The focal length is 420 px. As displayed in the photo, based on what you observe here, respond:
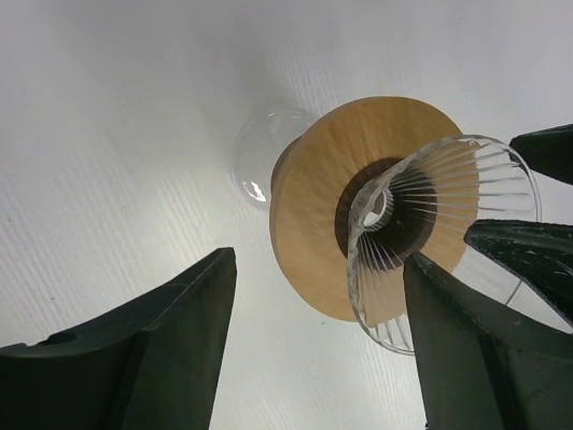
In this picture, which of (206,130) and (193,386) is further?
(206,130)

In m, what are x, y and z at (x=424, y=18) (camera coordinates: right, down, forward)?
(0.117, -0.165, 0.343)

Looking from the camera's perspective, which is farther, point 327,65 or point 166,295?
point 327,65

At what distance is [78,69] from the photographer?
0.903 ft

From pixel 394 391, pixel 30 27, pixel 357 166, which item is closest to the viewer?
pixel 357 166

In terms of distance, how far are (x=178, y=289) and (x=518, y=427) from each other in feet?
0.257

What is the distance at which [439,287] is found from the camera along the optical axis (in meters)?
0.104

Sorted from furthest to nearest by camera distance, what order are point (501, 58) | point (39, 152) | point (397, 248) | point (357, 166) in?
point (501, 58), point (39, 152), point (397, 248), point (357, 166)

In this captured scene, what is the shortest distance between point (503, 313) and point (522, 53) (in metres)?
0.393

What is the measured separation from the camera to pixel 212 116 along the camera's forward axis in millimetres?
311

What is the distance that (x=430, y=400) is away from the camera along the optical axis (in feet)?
0.358

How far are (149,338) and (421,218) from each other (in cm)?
17.6

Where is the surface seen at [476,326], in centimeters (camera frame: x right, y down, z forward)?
(3.7, 2.2, 8.0)

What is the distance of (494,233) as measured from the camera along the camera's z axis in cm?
15.1

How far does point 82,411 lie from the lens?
0.195 feet

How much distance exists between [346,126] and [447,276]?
0.099 metres

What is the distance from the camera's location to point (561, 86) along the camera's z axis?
1.361ft

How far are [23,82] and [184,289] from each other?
0.235 metres

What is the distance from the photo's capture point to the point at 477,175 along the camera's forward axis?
20.4cm

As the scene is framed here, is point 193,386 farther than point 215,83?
No

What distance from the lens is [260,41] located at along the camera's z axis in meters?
0.306

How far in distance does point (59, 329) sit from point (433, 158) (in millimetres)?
287

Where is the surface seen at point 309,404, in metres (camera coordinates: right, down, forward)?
(0.023, 0.189, 0.420)
